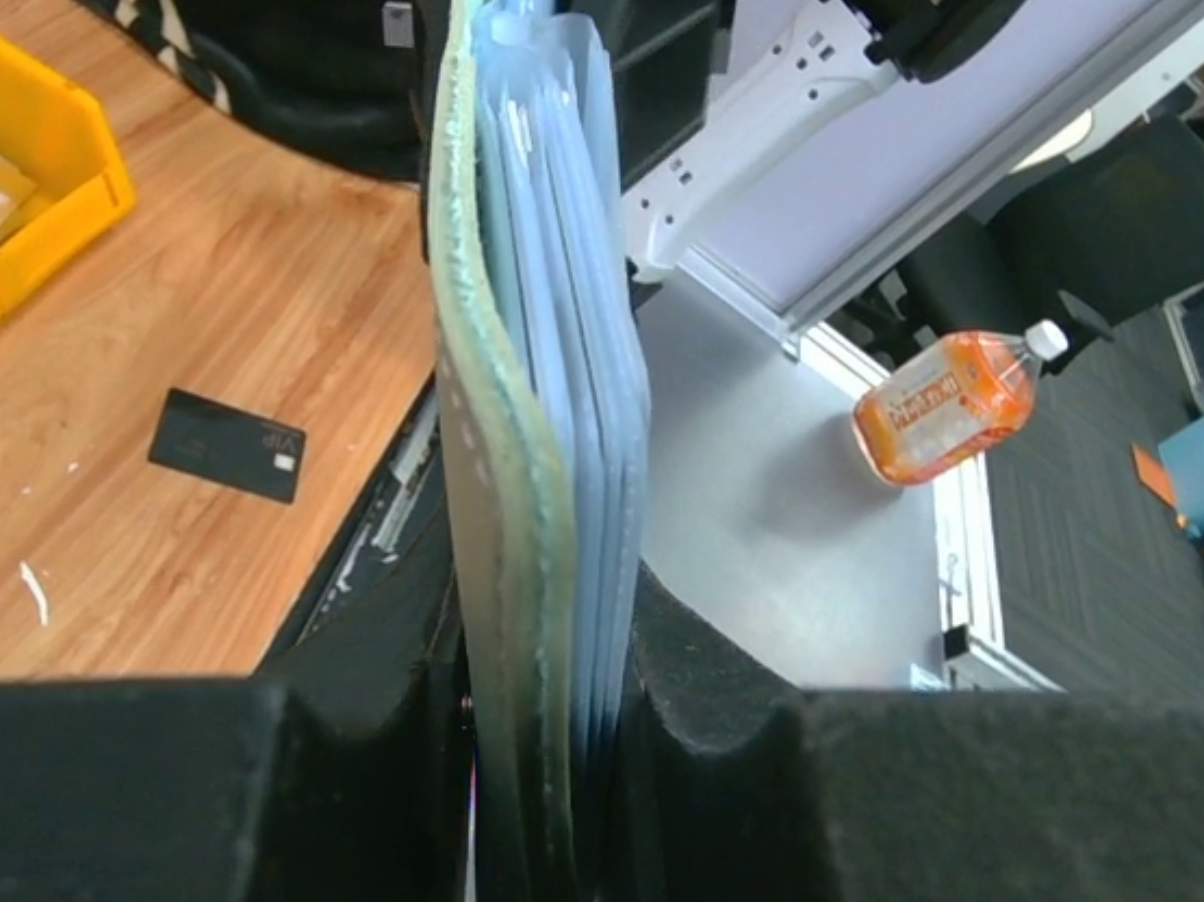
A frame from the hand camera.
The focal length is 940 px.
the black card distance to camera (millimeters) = 548
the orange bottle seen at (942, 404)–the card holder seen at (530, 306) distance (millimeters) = 849
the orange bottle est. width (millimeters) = 105
